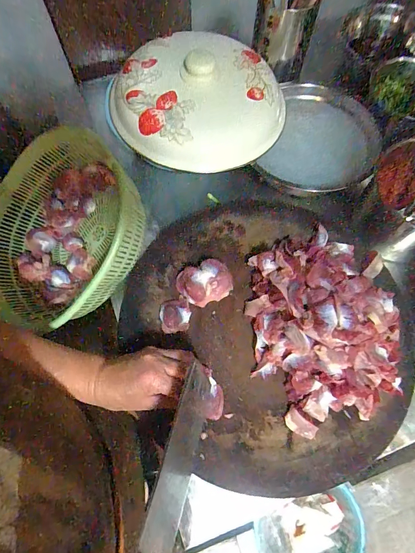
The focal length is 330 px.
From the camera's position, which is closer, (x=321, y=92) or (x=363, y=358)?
(x=363, y=358)

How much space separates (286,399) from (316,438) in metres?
0.055

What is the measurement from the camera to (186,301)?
452 millimetres

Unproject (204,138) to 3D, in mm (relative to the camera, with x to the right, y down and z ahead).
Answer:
(-4, -198, 469)

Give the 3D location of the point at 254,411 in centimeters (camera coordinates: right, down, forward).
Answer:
(5.8, 16.7, 40.5)

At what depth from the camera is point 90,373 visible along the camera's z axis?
0.365 meters

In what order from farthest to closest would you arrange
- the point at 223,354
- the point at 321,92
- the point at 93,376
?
the point at 321,92, the point at 223,354, the point at 93,376

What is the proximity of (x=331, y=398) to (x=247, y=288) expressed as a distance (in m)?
0.173

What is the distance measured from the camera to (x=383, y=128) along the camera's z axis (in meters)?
0.576

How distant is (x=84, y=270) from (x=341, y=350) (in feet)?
1.281

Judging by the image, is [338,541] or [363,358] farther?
[338,541]

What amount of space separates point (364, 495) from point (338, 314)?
1.059 m

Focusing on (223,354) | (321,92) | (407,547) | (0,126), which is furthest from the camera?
(407,547)

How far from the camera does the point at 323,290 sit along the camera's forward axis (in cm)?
39.4

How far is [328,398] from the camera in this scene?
0.402 meters

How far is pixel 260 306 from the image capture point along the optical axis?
439 millimetres

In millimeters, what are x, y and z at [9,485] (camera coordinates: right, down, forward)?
(-132, 140, 219)

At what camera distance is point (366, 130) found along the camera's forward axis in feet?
1.913

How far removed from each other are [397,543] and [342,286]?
3.766 ft

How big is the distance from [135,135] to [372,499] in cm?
129.9

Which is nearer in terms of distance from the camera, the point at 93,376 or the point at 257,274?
the point at 93,376

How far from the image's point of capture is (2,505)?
209 millimetres

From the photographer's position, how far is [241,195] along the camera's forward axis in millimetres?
500
